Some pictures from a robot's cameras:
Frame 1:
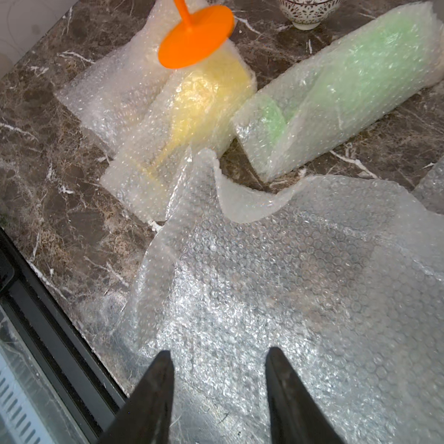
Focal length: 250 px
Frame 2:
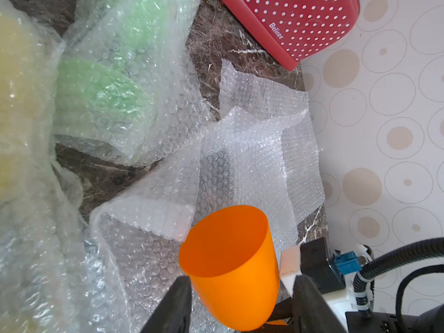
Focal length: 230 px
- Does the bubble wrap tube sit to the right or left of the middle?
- Left.
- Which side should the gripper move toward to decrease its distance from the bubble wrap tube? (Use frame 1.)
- Right.
